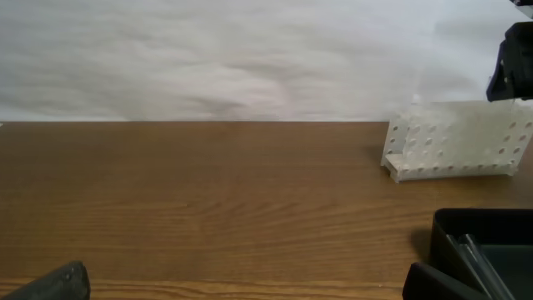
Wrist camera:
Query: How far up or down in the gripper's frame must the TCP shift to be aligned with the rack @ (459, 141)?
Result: Move 9.0 centimeters down.
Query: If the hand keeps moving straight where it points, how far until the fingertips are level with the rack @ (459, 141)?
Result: It's 33.9 centimeters.
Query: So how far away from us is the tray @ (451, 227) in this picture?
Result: Depth: 33.3 centimeters.
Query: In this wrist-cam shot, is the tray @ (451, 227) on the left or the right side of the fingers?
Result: The tray @ (451, 227)? right.
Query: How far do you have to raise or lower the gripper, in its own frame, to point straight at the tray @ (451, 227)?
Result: It's 13.4 centimeters down.
